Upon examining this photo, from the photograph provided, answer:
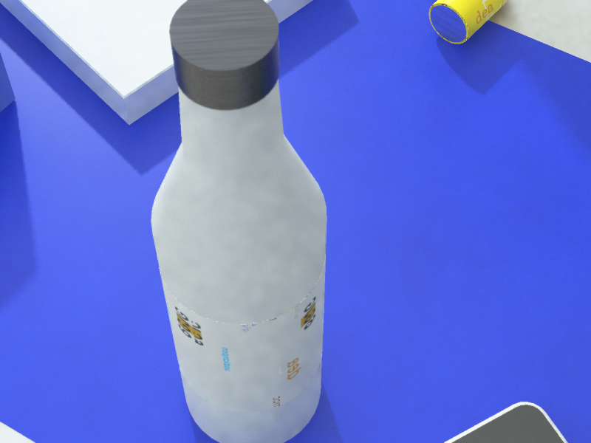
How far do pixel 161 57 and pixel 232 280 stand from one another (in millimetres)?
237

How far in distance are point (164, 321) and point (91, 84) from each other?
14.3 centimetres

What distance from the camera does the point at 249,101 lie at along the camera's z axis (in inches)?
12.64

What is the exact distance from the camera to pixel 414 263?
0.543 meters

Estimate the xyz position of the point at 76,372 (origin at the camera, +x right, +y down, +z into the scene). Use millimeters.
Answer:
(-97, 67, 514)

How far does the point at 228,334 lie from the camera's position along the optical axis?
0.404 m

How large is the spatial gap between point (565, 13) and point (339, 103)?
14.0cm

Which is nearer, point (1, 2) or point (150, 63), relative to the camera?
point (150, 63)

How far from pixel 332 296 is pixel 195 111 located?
0.221 m

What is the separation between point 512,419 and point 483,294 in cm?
6.6

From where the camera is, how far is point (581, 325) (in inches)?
20.68

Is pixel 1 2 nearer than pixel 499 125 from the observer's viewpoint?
No

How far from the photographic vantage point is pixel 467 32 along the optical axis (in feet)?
1.975

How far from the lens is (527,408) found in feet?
1.622

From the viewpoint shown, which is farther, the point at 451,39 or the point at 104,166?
the point at 451,39

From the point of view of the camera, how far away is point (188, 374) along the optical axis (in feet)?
1.500

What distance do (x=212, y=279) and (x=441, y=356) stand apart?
6.85 inches

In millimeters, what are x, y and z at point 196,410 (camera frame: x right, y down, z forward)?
(-41, 79, 484)

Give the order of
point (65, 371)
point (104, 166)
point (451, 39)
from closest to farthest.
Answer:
point (65, 371), point (104, 166), point (451, 39)

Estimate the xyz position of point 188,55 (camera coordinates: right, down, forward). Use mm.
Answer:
(-29, -45, 310)

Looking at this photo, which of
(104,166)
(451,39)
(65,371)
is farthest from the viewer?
(451,39)

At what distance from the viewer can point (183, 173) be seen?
1.181ft

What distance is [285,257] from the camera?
0.375m
